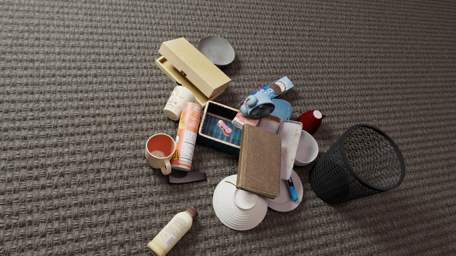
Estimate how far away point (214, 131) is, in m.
1.079
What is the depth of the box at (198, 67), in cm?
118.7
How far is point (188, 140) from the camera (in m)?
1.004
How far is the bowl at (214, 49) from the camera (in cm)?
127.1
